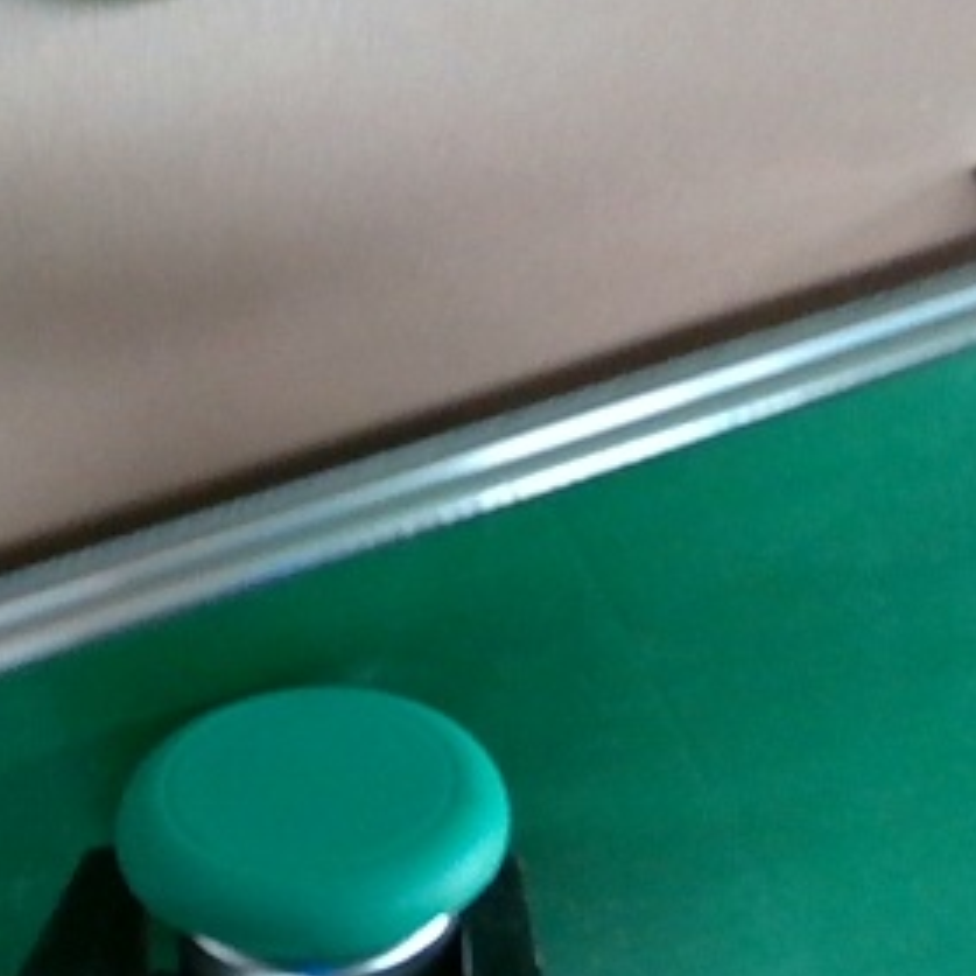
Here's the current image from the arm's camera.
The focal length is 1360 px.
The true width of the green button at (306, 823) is 4 centimetres.
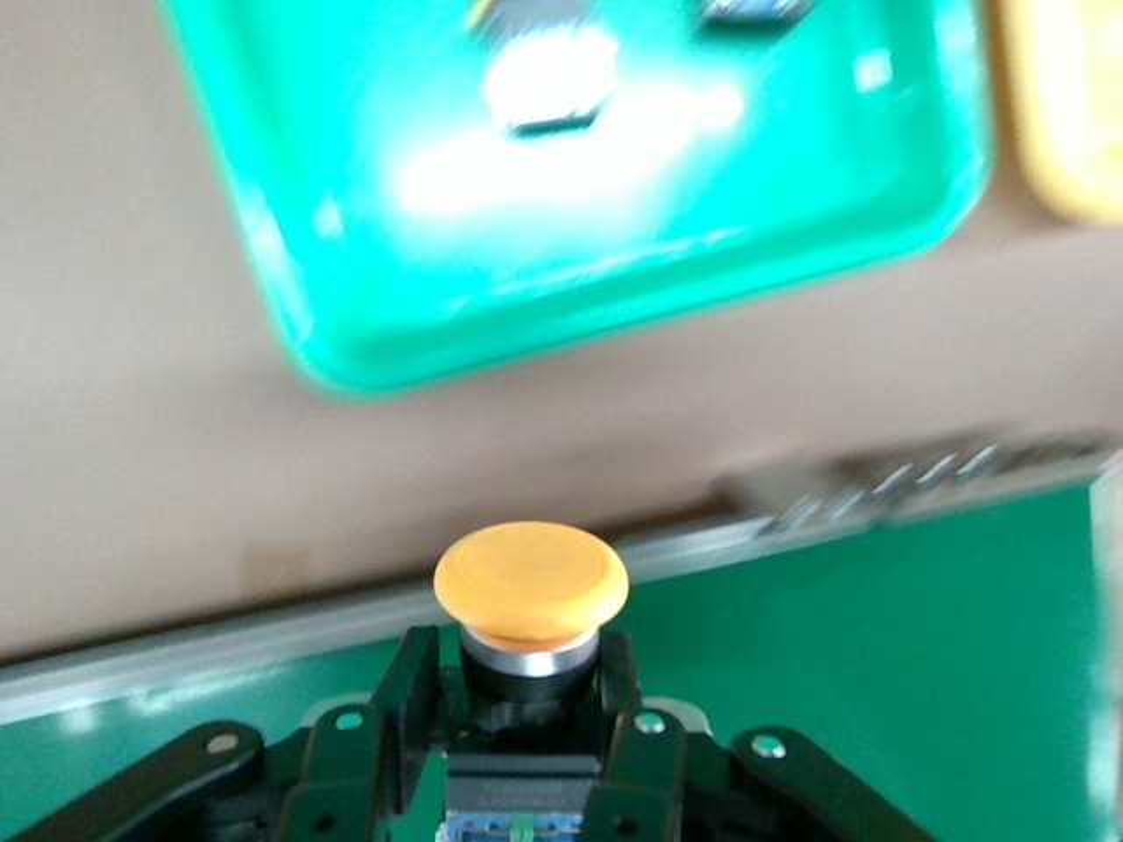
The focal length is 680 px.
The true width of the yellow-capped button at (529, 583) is 4 centimetres.
